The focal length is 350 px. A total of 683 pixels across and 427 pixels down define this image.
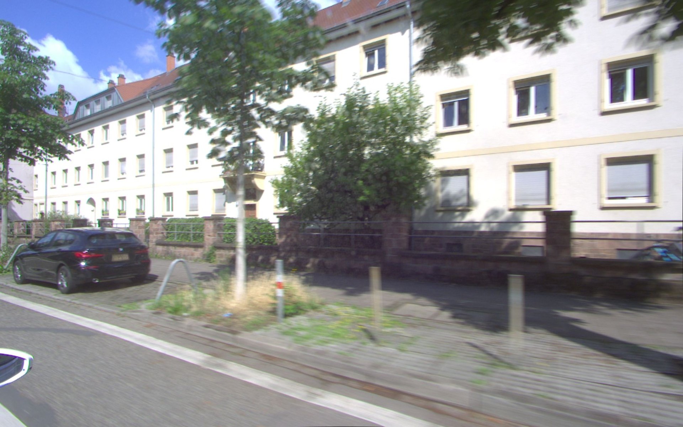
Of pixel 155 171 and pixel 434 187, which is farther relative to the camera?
pixel 155 171

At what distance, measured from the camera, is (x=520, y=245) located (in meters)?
12.6

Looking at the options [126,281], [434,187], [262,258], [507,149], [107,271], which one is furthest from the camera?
[434,187]

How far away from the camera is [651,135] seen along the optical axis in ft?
35.3

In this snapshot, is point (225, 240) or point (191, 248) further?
point (225, 240)

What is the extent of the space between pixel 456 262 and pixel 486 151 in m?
6.94

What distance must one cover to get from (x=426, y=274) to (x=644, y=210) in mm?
7966

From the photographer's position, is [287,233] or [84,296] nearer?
[84,296]

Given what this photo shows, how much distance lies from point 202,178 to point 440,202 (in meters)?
15.6

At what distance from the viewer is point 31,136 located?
43.1ft

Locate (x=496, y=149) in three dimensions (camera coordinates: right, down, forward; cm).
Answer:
(583, -254, 1313)

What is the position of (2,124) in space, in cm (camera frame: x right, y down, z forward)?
(-1193, -325, 1227)

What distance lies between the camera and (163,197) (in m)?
24.9

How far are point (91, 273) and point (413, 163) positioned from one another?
9506mm

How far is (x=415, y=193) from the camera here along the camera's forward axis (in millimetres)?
12651

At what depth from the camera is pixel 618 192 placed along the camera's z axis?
1133 cm

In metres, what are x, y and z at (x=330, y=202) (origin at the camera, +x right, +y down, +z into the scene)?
(-0.43, -0.66, 13.58)

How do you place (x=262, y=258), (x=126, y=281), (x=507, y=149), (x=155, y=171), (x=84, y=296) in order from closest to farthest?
(x=84, y=296) < (x=126, y=281) < (x=262, y=258) < (x=507, y=149) < (x=155, y=171)

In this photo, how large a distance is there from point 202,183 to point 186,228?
29.5 feet

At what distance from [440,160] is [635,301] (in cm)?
896

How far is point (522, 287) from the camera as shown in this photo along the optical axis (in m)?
7.21

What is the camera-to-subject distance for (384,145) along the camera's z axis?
14.3 m

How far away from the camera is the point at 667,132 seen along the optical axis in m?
10.6
